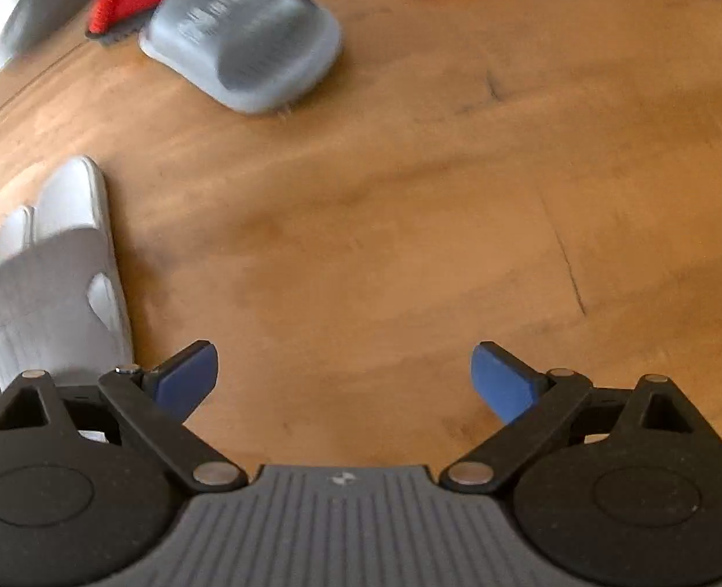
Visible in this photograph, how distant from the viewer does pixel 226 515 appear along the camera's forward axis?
51 mm

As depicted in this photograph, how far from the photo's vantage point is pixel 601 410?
0.275 feet

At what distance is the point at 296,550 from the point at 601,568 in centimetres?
3.9

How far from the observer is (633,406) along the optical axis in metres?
0.076

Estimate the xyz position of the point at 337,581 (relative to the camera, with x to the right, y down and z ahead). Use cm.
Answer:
(-0.2, 3.4, 4.2)

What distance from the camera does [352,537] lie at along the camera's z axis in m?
0.049

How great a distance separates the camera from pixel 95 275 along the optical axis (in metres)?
0.224

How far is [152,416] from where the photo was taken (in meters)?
0.075

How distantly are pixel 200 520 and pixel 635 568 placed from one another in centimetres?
5.8

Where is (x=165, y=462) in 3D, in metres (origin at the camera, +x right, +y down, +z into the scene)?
(-0.031, 0.028, 0.061)

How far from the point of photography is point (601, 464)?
0.196 feet

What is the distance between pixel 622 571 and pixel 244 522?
0.050m

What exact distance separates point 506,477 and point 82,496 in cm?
6.4

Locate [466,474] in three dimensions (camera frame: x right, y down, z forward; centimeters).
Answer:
(1.7, 2.9, 6.3)

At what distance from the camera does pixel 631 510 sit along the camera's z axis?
48mm

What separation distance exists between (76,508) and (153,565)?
0.016 metres

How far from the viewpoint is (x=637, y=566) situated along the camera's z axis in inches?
1.53
